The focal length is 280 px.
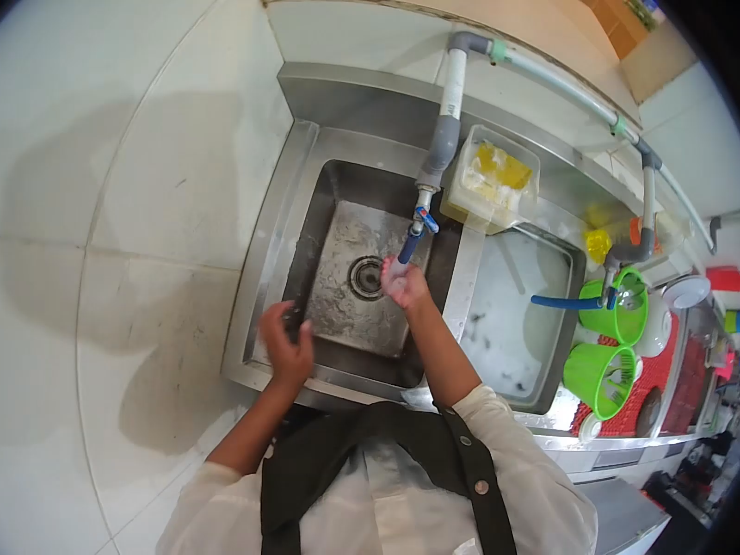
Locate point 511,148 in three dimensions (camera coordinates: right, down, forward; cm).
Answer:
(25.1, -22.6, 41.5)

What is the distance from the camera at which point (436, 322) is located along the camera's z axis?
1.584ft

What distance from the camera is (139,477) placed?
0.227 m

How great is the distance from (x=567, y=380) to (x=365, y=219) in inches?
27.35

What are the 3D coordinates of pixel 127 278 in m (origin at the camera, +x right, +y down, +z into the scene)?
(-0.243, -0.005, 0.209)

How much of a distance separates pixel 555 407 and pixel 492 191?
530 millimetres

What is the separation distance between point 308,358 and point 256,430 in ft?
0.449

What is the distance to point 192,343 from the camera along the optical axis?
37.2 centimetres

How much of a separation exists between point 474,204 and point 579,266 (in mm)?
412

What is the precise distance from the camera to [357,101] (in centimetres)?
44.4

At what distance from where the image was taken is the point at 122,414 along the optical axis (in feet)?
0.685

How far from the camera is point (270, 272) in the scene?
0.517 m

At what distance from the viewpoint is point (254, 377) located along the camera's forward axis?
0.516 m

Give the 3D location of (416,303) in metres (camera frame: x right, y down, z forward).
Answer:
(0.084, 0.046, 0.508)

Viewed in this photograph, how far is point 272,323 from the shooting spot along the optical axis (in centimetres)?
40.2

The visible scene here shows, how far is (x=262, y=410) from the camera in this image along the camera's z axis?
36.8 centimetres

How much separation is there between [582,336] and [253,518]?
2.433 feet

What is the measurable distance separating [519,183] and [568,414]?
579mm
